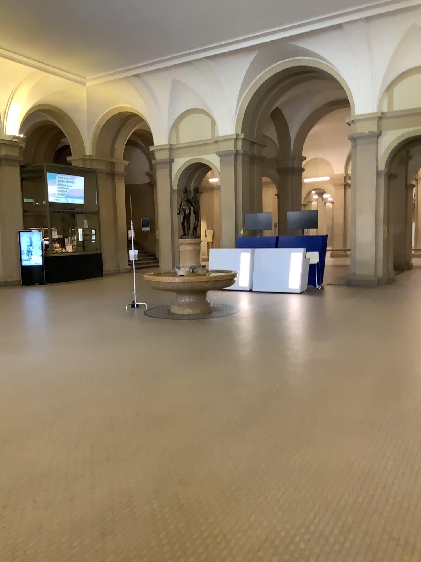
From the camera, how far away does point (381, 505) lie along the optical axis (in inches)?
106

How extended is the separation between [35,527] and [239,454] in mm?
1413

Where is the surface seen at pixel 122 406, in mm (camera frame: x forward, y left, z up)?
(4281, 798, -1206)

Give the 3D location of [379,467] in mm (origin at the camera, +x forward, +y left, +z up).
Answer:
(3102, -1131, -1283)

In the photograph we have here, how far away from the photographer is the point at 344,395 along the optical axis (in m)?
4.41

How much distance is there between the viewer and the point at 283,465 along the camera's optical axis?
3170 millimetres

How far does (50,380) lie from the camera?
498 centimetres

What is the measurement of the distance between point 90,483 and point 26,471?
0.49 metres

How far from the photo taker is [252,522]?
2.55 metres

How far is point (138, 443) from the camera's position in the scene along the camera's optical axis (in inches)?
139

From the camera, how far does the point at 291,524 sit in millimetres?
2529

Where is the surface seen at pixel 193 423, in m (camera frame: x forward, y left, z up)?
(3.87, 0.14, -1.24)

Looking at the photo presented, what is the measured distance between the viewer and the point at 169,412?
4.11 metres

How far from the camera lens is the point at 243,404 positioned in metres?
4.27
